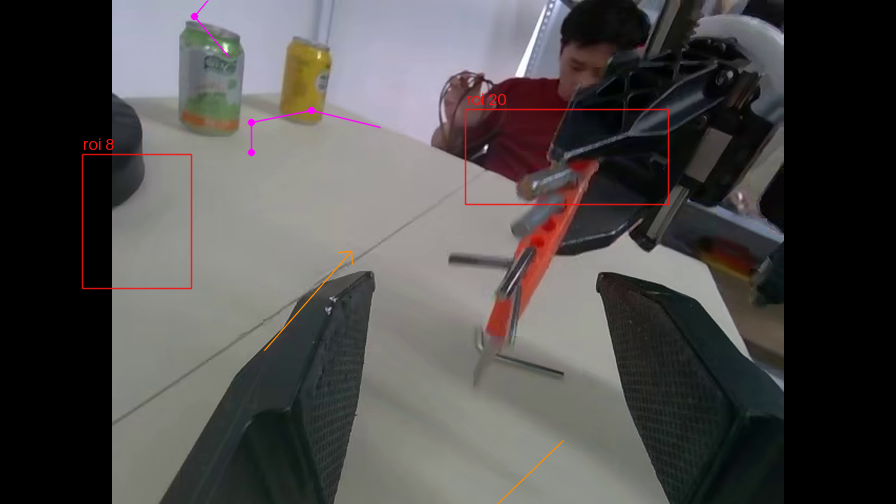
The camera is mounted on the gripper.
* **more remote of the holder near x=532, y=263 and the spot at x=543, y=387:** the spot at x=543, y=387
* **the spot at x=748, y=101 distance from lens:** 5.0 in
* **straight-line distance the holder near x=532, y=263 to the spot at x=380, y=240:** 11.5 in
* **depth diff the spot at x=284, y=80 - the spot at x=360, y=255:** 8.9 in
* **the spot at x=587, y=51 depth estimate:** 35.1 in
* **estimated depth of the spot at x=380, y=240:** 15.3 in
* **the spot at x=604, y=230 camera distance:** 5.3 in
